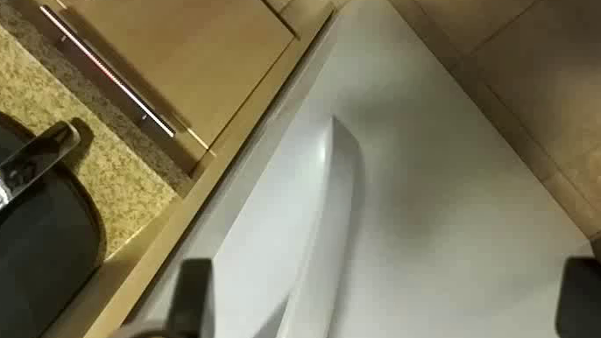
Is point (x=273, y=79) set back farther from the camera than point (x=60, y=217)? Return JSON. -> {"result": true}
which one is more distant point (x=570, y=133) or point (x=54, y=88)
Return JSON. -> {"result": "point (x=570, y=133)"}
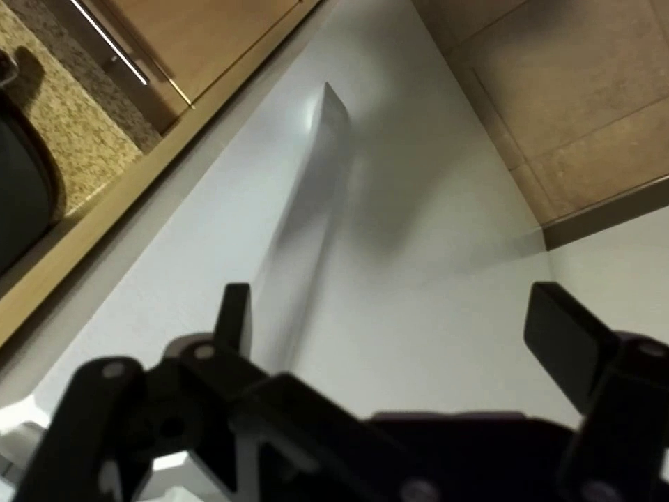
Is point (x=343, y=482) set back farther from the camera than point (x=466, y=378)? Return JSON. -> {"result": false}
which one is more distant point (x=655, y=208) or point (x=81, y=52)
Return JSON. -> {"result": "point (x=655, y=208)"}
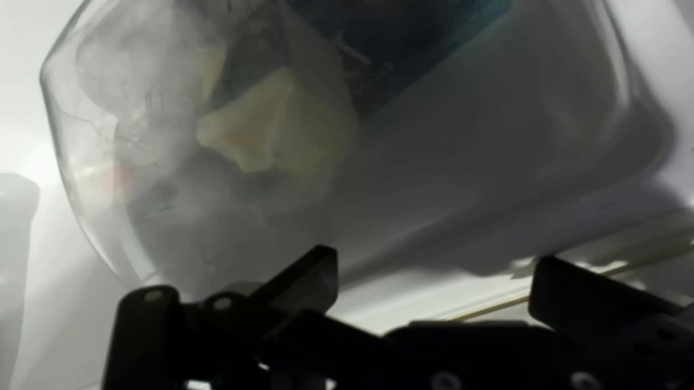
Is point (x=271, y=266) set back farther from the camera than point (x=169, y=304)? Return JSON. -> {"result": true}
which one is more distant point (x=518, y=182) or point (x=233, y=305)
Return JSON. -> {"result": "point (x=518, y=182)"}
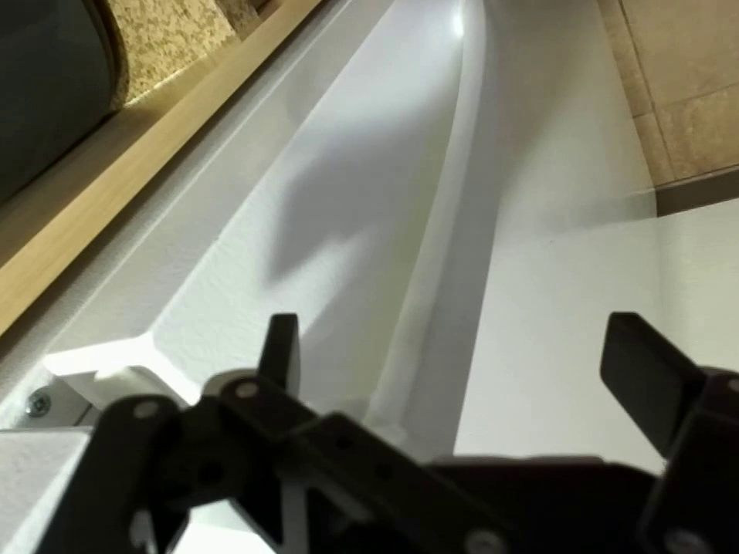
Is point (x=341, y=217) set back farther from the camera than point (x=455, y=352)? Return JSON. -> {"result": true}
which one is more distant point (x=615, y=60) or point (x=521, y=328)
Return JSON. -> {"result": "point (x=615, y=60)"}
